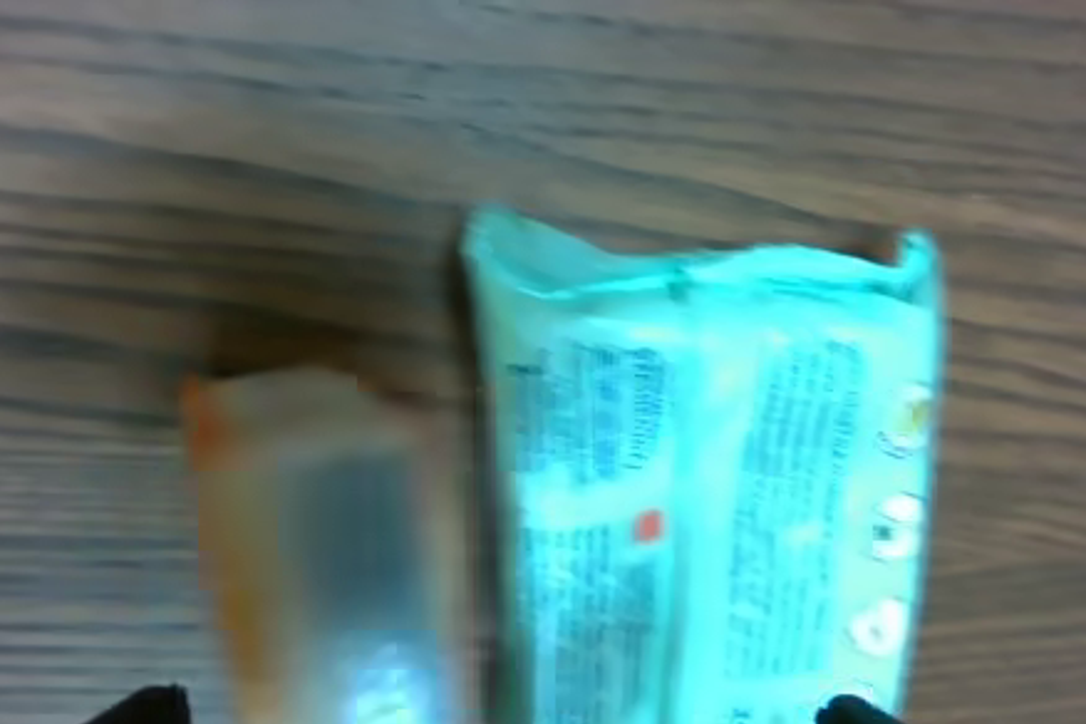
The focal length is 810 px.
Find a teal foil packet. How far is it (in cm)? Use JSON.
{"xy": [710, 378], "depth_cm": 12.2}
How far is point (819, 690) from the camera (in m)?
0.143
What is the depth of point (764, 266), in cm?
12.4
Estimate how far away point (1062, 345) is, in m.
0.163
